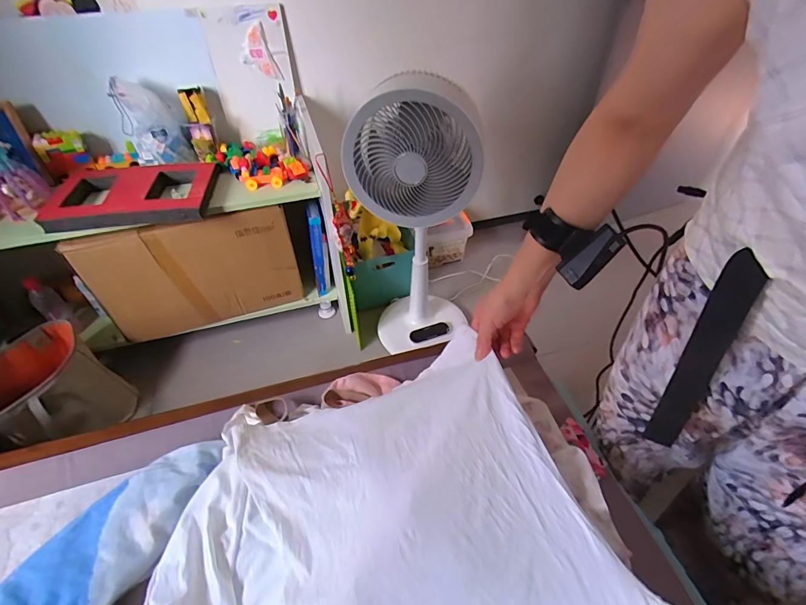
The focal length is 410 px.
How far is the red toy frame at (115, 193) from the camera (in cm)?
100.8
